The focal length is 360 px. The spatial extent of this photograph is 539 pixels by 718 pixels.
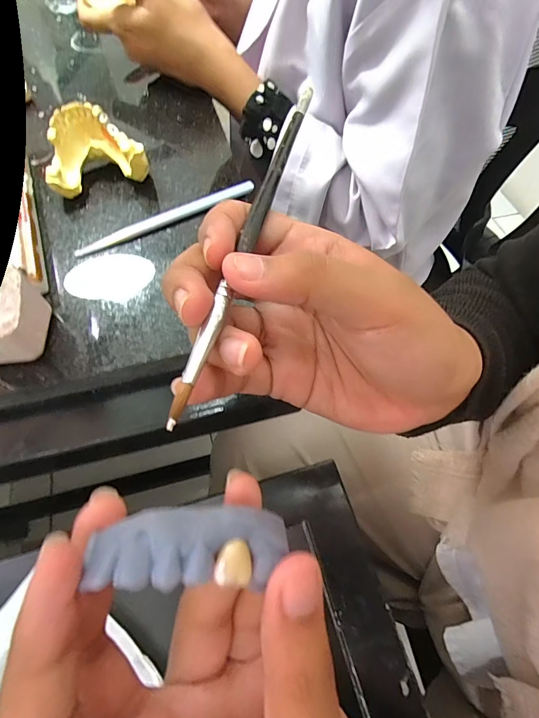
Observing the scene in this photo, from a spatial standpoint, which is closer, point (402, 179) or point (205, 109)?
point (402, 179)

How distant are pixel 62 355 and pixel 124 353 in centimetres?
3.7

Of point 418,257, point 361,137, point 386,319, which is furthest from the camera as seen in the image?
point 418,257

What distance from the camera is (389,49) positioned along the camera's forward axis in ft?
0.890

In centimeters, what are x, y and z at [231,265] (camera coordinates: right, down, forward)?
(-1.2, -2.9, 11.2)

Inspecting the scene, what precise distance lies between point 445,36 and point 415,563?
1.469 ft

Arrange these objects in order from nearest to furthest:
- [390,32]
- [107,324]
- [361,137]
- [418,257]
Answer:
[107,324] < [390,32] < [361,137] < [418,257]

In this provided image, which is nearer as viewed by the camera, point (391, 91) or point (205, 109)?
point (391, 91)

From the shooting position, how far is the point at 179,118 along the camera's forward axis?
0.330 meters

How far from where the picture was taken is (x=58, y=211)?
27.0 cm

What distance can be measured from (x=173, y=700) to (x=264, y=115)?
1.291ft

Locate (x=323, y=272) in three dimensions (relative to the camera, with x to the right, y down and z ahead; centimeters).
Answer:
(1.7, -2.7, 11.2)

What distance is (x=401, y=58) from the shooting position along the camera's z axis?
0.269 metres

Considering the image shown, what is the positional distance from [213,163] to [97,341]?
0.183 meters

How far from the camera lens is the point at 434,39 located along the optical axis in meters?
0.244

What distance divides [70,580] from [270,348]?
98mm

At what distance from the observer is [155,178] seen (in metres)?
0.292

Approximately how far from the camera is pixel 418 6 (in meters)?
0.247

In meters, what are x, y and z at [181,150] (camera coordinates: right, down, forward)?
(-0.075, -0.178, 0.309)

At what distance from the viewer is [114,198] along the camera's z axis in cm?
27.7

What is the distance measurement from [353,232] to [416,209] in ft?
0.241

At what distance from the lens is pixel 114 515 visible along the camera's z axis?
0.321 feet

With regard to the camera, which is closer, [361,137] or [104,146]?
[104,146]
